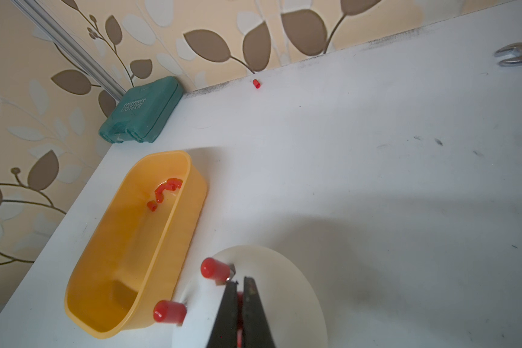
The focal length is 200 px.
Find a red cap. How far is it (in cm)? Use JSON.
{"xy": [170, 311], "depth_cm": 12.8}
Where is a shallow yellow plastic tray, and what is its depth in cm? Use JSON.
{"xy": [128, 267], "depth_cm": 35.4}
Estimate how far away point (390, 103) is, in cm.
27.6
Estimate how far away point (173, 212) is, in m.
0.275
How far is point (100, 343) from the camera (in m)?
0.304
